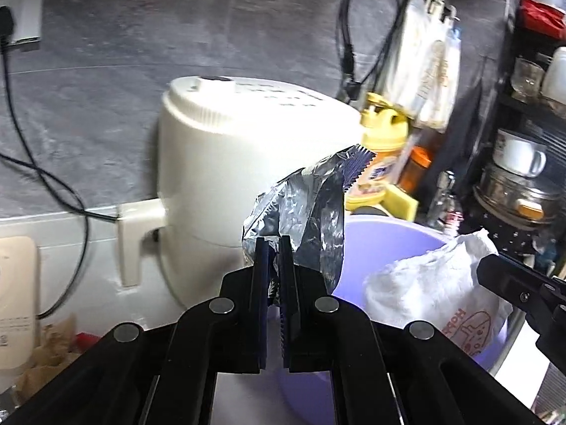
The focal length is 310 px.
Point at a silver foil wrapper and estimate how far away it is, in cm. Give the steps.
Location: (301, 207)
Edge pixels: (260, 195), (343, 218)
Size in pixels = √((343 − 260)² + (218 − 195)²) = 86 px
Real size ≈ 3.9 cm
Distance from the camera = focal length × real size ÷ size in pixels = 310 × 3.9 ÷ 86 = 14.1 cm
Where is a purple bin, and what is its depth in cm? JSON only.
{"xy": [376, 241], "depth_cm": 29.5}
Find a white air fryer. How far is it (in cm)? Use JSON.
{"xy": [229, 135], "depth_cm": 23.3}
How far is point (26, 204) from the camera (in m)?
0.35
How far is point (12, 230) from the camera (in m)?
0.33
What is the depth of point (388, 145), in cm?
58.4
